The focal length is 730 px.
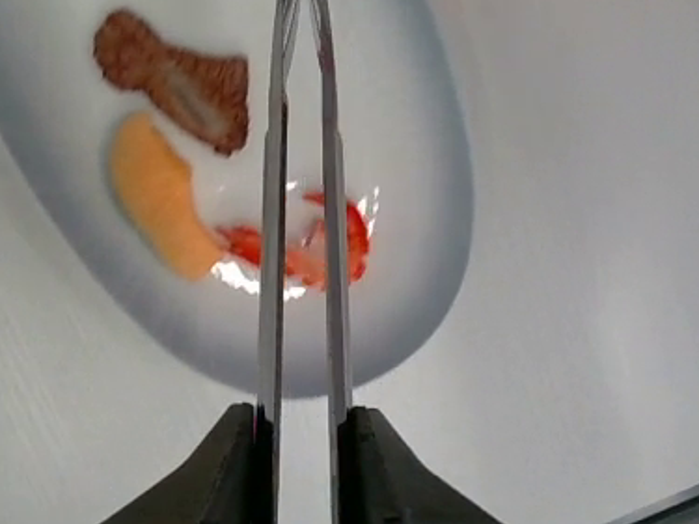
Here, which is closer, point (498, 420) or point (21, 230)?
point (21, 230)

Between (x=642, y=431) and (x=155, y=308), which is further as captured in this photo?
(x=642, y=431)

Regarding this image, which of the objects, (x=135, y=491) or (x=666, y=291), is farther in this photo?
(x=666, y=291)

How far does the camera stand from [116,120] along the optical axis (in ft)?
1.10

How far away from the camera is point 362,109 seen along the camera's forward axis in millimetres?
361

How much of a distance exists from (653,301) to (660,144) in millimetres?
86

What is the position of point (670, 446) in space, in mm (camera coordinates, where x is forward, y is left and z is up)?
(426, -189, -109)

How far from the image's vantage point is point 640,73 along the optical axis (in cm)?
40.0

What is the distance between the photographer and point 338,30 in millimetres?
353

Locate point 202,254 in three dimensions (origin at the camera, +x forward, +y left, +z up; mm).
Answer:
(343, 70, 3)

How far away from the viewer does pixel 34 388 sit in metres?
0.34

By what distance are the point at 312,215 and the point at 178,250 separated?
0.07 meters

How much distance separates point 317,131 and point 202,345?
0.383 ft

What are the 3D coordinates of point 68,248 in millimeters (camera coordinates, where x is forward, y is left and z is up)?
(343, 135, 6)

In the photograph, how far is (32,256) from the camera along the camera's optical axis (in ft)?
1.11

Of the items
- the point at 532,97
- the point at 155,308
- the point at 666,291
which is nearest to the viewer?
the point at 155,308

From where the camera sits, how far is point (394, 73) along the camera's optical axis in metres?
0.36

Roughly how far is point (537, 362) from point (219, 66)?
22.7cm

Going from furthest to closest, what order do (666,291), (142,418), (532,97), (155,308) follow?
(666,291) → (532,97) → (142,418) → (155,308)

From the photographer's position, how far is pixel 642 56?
0.40m

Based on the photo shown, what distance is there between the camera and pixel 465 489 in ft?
1.31

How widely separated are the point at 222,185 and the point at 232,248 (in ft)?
0.10

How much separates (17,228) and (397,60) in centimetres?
19.6
